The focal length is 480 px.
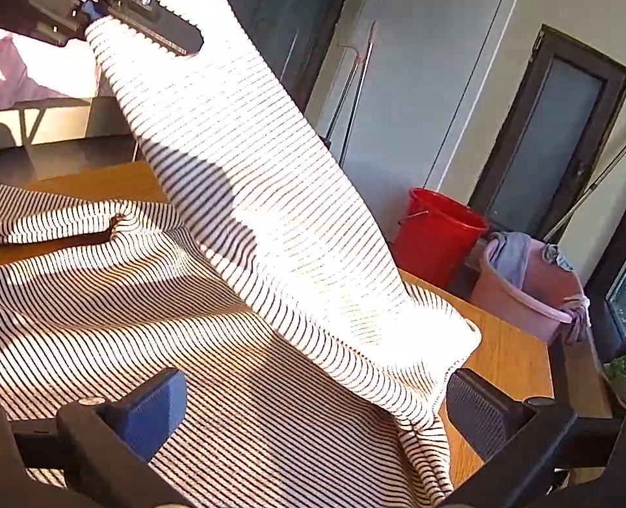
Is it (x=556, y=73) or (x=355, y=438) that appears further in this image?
(x=556, y=73)

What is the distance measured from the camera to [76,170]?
161.4 cm

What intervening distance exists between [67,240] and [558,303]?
165.0 centimetres

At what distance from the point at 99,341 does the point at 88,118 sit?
1858mm

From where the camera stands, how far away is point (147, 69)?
0.208 m

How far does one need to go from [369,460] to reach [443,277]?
165.2cm

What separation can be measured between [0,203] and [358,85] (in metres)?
1.713

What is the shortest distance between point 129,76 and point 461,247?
1.692 m

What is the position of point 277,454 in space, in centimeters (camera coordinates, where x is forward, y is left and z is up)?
(23.0, 1.8, -10.1)

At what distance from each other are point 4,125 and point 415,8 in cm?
170.5

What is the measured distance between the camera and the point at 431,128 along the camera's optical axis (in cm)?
198.5

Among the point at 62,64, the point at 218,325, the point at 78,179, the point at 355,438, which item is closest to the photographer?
the point at 355,438

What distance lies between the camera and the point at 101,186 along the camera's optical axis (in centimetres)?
46.4

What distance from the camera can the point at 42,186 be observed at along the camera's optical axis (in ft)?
1.384

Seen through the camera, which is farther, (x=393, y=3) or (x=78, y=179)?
(x=393, y=3)

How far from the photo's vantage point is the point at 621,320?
61.13 inches

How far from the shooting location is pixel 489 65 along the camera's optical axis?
6.002 ft

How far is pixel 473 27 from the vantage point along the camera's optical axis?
1.801 metres

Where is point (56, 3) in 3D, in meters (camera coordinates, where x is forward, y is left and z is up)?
(0.197, 0.129, 0.127)

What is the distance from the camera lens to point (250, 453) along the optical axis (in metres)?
0.226

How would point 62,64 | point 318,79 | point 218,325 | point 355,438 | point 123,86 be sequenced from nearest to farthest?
point 123,86, point 355,438, point 218,325, point 62,64, point 318,79

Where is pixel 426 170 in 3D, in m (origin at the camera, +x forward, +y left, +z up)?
(2.041, -0.488, 0.362)

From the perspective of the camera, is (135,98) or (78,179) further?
(78,179)
